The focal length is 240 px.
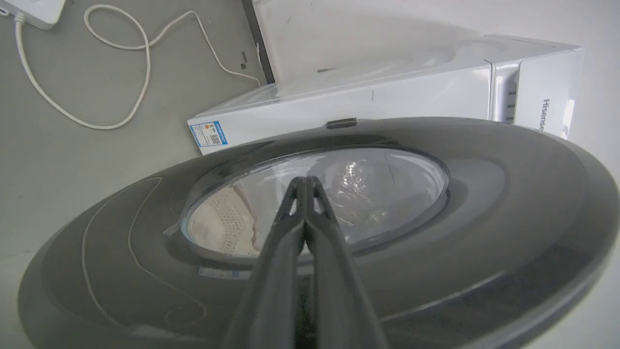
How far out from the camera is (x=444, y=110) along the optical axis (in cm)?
52.8

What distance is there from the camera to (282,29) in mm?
1010

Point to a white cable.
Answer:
[141, 98]

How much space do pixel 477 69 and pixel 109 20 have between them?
82.1cm

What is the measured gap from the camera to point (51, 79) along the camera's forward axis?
41.9 cm

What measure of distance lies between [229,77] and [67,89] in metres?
0.49

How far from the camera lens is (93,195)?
47.8 cm

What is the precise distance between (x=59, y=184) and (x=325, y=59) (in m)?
0.94

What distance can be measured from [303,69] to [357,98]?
1.907 ft

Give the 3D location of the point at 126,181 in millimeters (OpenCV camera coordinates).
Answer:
(-421, 31, 536)

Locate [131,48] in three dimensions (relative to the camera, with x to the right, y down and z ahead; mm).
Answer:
(-428, -290, 550)

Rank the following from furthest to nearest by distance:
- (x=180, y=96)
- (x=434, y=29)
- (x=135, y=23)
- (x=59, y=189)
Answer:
(x=434, y=29), (x=180, y=96), (x=135, y=23), (x=59, y=189)

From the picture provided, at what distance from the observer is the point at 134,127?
1.823ft

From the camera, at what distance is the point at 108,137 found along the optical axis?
0.51 meters

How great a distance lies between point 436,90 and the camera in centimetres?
51.6

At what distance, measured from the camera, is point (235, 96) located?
87.8cm

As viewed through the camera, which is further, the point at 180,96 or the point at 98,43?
the point at 180,96

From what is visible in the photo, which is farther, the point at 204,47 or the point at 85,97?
the point at 204,47
